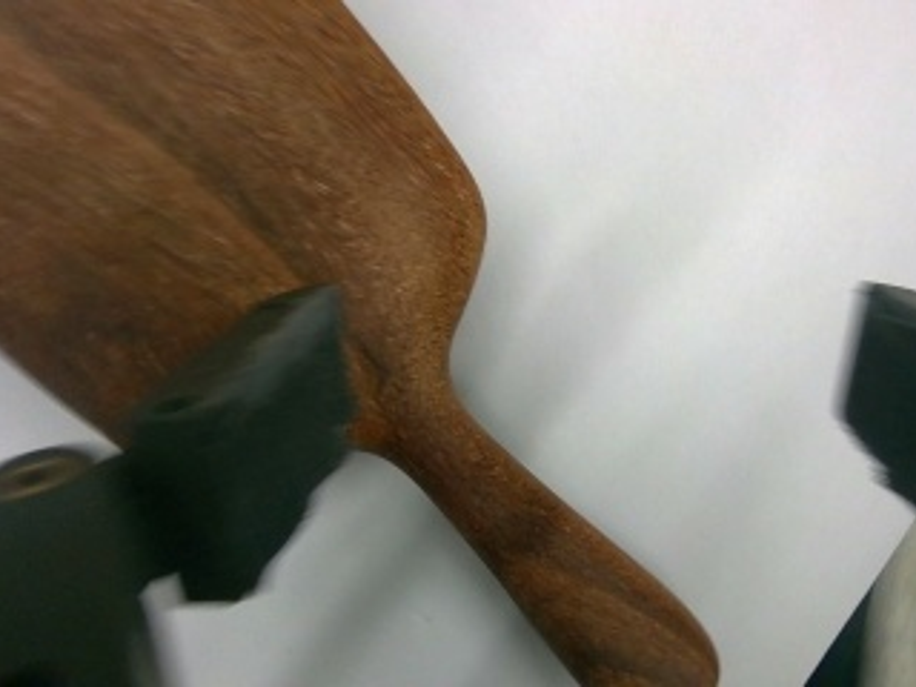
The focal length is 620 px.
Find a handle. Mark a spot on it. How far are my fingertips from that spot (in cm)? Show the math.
Where the fingertips would meet: pixel (611, 379), depth ≈ 11.2 cm
Handle: pixel (625, 636), depth ≈ 12.7 cm
Ahead = object depth - fingertip depth = 12.7 - 11.2 = 1.5 cm
Right of the fingertips ≈ 0.4 cm
Down from the fingertips ≈ 5.4 cm
Straight-line distance = √(ahead² + right² + down²) = √(1.5² + 0.4² + 5.4²) = 5.6 cm
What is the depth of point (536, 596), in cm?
12.2
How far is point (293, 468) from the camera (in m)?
0.076
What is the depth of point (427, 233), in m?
0.105
